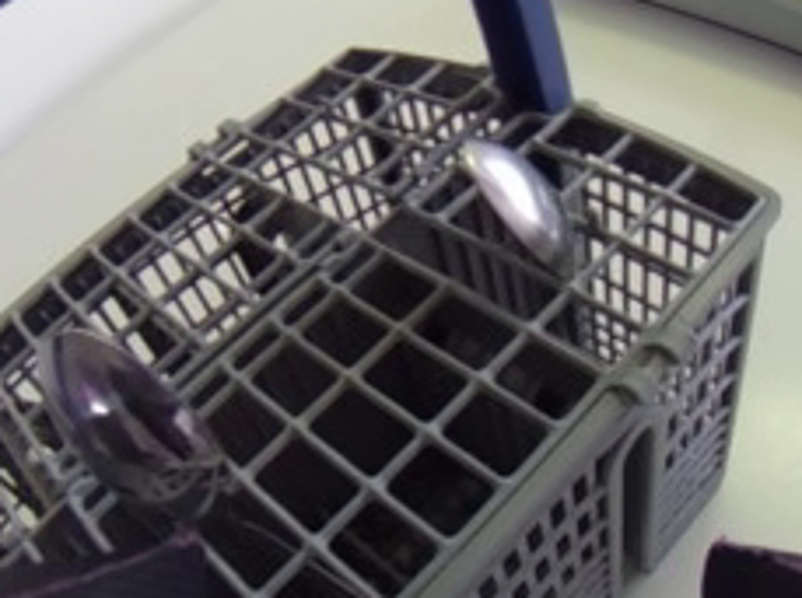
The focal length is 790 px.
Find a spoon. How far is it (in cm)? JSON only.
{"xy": [523, 197], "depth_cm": 14.8}
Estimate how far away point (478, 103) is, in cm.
20.5
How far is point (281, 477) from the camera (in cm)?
14.5
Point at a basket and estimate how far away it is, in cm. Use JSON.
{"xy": [467, 407], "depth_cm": 14.5}
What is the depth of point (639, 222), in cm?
16.6
